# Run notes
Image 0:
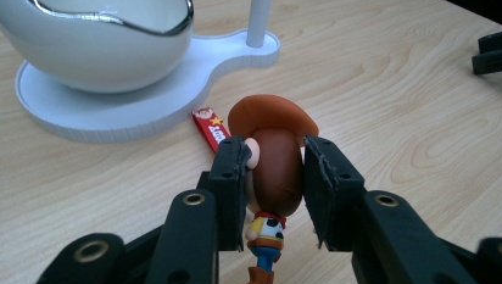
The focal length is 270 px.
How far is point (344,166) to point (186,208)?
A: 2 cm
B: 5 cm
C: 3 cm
B
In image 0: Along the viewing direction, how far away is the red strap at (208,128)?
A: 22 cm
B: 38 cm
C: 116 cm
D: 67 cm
A
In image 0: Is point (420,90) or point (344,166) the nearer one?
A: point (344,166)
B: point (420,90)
A
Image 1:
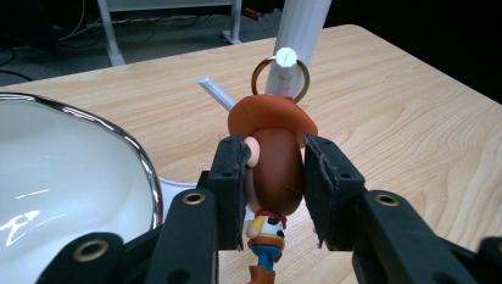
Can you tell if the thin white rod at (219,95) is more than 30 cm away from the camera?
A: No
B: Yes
A
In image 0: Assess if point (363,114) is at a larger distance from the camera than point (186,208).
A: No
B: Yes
B
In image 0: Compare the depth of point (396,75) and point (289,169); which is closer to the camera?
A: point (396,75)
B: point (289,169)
B
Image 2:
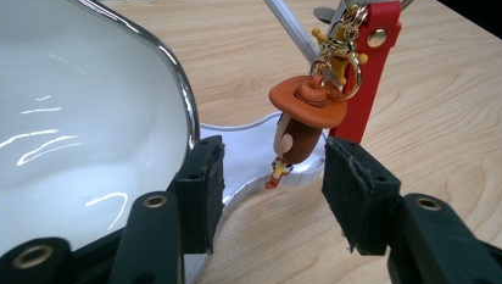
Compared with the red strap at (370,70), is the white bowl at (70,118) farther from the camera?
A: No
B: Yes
B
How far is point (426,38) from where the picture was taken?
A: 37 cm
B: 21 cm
A
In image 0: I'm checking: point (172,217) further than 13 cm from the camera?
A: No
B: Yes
A
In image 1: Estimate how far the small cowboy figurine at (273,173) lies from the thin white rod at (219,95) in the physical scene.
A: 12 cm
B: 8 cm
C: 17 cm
B
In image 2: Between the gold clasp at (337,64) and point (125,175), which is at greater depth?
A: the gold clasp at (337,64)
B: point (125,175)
B
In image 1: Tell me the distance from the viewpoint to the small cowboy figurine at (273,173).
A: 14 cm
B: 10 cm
B
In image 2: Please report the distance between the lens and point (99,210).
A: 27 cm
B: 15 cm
B
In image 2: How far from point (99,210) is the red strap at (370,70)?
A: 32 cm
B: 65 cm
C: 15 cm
C
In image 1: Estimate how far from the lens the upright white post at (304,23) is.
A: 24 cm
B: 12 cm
B
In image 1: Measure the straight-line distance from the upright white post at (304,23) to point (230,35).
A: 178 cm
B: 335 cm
A
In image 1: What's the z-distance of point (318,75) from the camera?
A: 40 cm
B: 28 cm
A
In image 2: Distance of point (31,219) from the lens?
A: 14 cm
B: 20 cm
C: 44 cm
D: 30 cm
A
